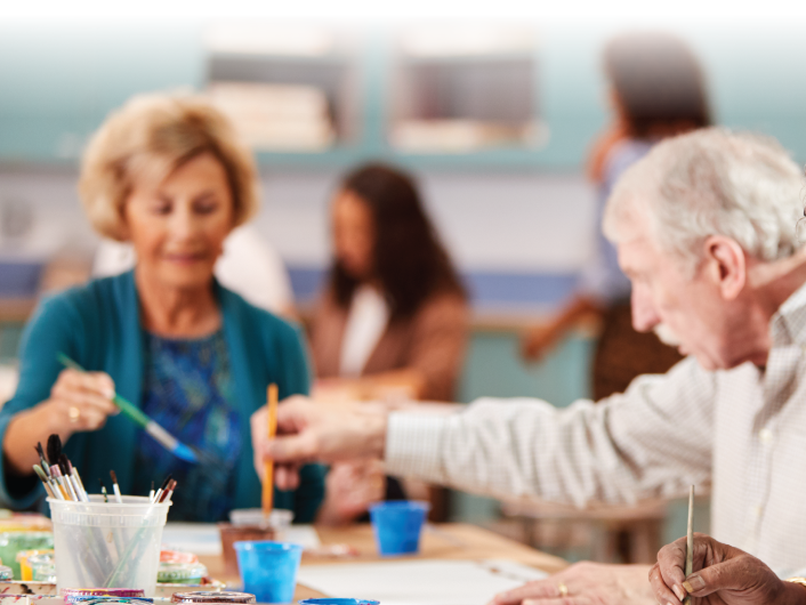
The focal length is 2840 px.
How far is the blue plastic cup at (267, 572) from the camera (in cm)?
236.9
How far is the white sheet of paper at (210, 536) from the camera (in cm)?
275.9
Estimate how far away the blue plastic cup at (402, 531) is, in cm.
270.8
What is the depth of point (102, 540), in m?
2.215
